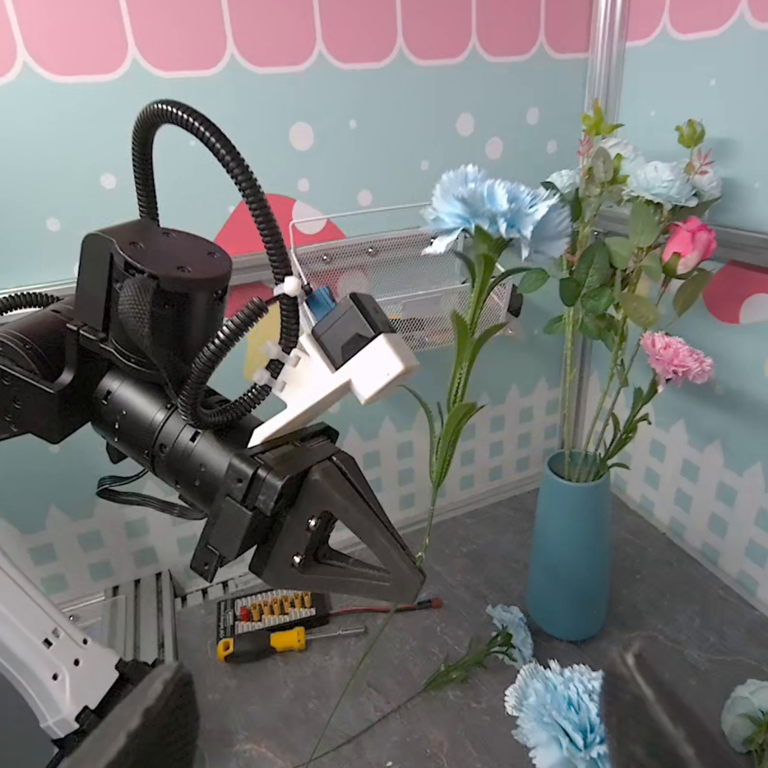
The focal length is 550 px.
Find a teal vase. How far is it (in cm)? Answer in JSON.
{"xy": [569, 560], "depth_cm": 64.6}
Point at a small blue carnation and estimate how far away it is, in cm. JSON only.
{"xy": [509, 618], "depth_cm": 66.3}
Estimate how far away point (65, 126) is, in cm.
58.6
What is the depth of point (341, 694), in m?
0.65
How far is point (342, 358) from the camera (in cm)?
27.2
